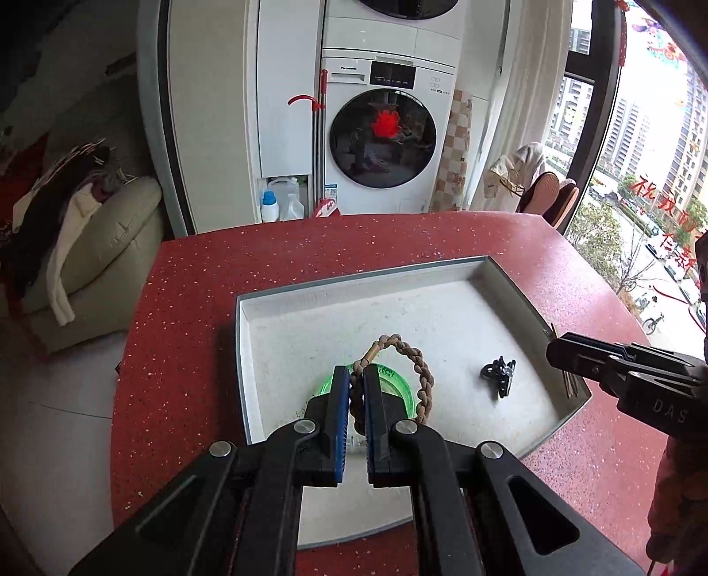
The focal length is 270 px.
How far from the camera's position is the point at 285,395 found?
0.679ft

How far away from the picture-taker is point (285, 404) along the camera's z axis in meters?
0.201

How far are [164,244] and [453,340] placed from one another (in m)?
0.421

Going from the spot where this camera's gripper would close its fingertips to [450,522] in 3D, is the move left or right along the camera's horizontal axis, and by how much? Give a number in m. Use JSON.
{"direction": "right", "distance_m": 0.019}

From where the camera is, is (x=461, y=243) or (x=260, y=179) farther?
(x=260, y=179)

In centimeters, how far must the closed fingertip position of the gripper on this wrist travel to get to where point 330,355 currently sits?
10.9

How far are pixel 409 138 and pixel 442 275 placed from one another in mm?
1052

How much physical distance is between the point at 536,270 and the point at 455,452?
0.398 metres

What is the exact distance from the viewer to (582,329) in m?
0.283

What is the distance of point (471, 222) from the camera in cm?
43.4

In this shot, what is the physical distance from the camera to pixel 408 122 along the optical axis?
3.288 feet

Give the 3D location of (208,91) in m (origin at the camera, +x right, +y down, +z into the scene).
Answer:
(-0.454, -0.645, 0.551)

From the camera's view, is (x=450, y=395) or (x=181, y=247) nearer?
(x=450, y=395)

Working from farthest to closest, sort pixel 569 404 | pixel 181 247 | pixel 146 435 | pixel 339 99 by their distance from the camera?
1. pixel 339 99
2. pixel 181 247
3. pixel 569 404
4. pixel 146 435

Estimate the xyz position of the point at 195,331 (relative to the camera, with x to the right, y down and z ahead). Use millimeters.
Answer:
(-167, 29, 246)

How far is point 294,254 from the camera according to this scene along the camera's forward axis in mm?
337

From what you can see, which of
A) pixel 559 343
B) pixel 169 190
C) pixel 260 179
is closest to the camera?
pixel 559 343

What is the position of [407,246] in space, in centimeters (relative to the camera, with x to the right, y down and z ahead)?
(7.0, -7.7, 36.4)

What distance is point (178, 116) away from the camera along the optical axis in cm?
57.8

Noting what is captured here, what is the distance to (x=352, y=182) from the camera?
1.192 meters

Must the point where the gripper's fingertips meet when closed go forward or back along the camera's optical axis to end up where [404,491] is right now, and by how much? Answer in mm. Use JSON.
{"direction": "forward", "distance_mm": 31}

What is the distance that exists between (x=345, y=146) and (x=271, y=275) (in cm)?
98.5

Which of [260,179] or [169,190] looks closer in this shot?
[169,190]

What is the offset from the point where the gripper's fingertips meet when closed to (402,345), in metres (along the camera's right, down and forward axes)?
(0.027, -0.010, 0.025)

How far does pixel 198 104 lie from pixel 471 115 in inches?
47.74

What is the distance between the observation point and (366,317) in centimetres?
26.9

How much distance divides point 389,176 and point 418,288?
3.508 ft
